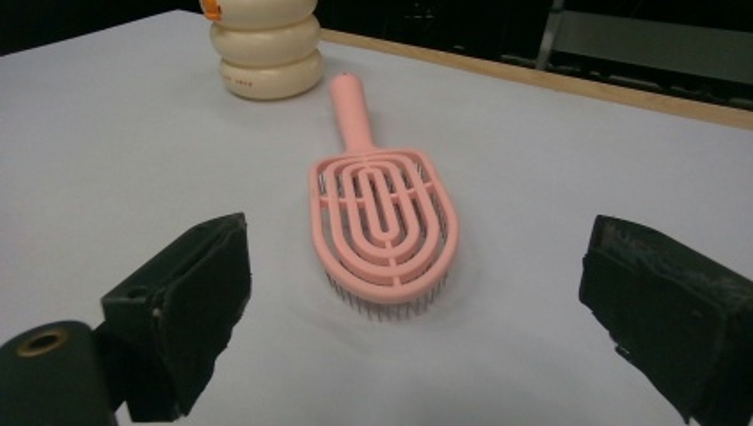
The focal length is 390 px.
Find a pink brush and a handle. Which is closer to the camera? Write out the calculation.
Pink brush: at (382, 212), depth ≈ 20.7 cm
Handle: at (347, 89), depth ≈ 31.1 cm
Comparison: 20.7 < 31.1
Answer: pink brush
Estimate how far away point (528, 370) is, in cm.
17.1
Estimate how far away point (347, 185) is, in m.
0.219
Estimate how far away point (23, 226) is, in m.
0.243
